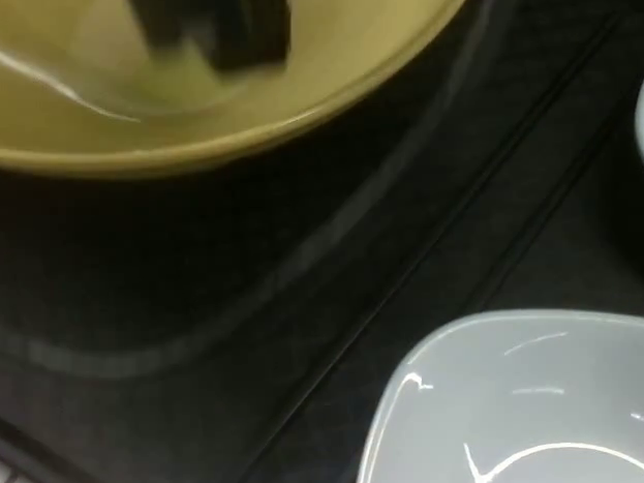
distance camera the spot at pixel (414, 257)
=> 32.0 centimetres.
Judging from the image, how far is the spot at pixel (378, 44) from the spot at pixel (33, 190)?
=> 13.8 centimetres.
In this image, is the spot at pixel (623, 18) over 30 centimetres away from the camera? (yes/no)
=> Yes.
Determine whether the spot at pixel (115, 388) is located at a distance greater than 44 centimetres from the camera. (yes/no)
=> No.
